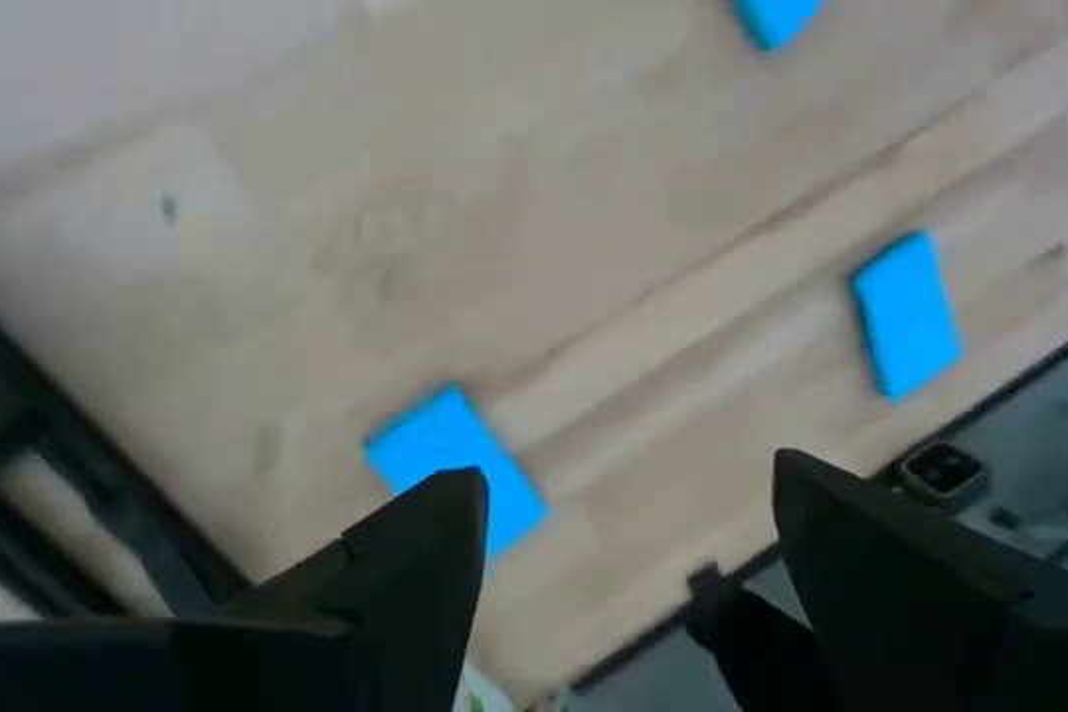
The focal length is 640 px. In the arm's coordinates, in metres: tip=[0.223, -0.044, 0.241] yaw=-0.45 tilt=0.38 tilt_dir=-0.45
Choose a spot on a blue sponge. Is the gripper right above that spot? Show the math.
Blue sponge: at (908, 325)
Where the gripper would land: (407, 247)
Gap right in the picture: about 0.326 m
Gap up in the picture: about -0.069 m
Picture right, in the arm's axes = (cos(yaw), sin(yaw)) = (cos(-0.45), sin(-0.45)) = (0.900, -0.435)
Picture up, in the arm's axes = (-sin(yaw), cos(yaw)) = (0.435, 0.900)
Move = gap right * picture right + gap up * picture up = 0.326 * (0.900, -0.435) + (-0.069) * (0.435, 0.900) = (0.263, -0.204) m
New position = tip + move = (0.223, -0.044) + (0.263, -0.204) = (0.486, -0.248) m
Length of the move = sqrt(0.263^2 + (-0.204)^2) = 0.333 m
Lined up (within 0.02 m)? 0.333 >= 0.02, so no
